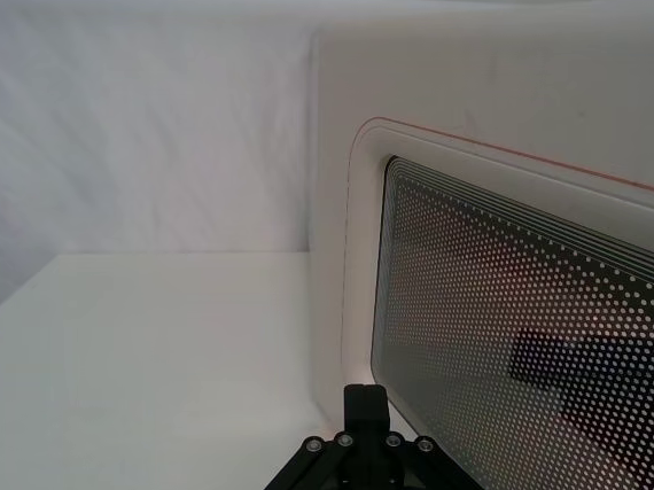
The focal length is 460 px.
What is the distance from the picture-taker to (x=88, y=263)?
534 millimetres

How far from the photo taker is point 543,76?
11.9 centimetres

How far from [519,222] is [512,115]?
0.113ft

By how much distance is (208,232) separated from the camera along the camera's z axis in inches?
22.19

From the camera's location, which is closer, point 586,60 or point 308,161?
point 586,60

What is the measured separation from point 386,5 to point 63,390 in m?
0.465

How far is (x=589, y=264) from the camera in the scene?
0.410 feet

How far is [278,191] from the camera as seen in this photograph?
0.549m

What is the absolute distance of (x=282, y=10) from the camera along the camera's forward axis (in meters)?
0.463

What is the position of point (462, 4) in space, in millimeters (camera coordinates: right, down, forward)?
(149, -264, 485)

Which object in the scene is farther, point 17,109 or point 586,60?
point 17,109

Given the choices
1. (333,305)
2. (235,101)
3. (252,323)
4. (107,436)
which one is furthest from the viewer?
(235,101)

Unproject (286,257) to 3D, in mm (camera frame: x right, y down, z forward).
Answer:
(-50, 15, 560)

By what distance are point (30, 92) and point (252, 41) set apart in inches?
9.36

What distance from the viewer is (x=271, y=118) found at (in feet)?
1.677

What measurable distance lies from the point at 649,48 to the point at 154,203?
524mm

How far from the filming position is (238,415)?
327 millimetres
